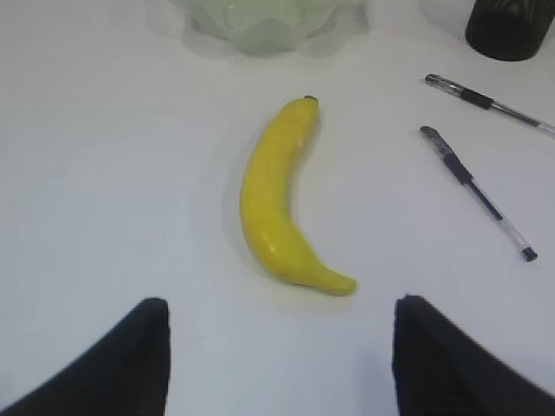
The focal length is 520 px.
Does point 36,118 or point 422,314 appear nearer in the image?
point 422,314

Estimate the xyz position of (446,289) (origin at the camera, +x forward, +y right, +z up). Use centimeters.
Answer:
(38.5, 12.4, -6.0)

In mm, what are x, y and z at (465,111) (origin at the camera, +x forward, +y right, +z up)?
(503, 181, 93)

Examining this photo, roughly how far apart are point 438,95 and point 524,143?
3.63 inches

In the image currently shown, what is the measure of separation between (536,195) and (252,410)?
0.960ft

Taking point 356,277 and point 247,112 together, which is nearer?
point 356,277

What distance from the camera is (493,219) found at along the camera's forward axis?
1.394 feet

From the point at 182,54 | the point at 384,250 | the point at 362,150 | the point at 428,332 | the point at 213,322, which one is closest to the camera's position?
the point at 428,332

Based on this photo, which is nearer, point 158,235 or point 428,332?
point 428,332

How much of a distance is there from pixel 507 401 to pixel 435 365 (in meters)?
0.017

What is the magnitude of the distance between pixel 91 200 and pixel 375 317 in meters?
0.244

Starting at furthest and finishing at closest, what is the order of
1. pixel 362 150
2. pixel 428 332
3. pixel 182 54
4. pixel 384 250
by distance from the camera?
pixel 182 54, pixel 362 150, pixel 384 250, pixel 428 332

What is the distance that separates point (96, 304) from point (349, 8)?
43.7 centimetres

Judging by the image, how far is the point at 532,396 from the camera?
3.11 inches

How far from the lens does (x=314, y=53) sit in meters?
0.554

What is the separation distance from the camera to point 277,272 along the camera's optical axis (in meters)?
0.370

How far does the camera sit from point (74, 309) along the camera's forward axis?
0.368 meters

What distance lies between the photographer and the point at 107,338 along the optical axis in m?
0.098

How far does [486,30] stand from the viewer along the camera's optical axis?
0.542m

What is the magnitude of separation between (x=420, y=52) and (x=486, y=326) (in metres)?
0.314

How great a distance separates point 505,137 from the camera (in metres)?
0.482

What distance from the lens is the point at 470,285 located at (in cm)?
38.8

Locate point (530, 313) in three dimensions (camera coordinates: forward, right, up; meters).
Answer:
(0.376, 0.179, -0.075)
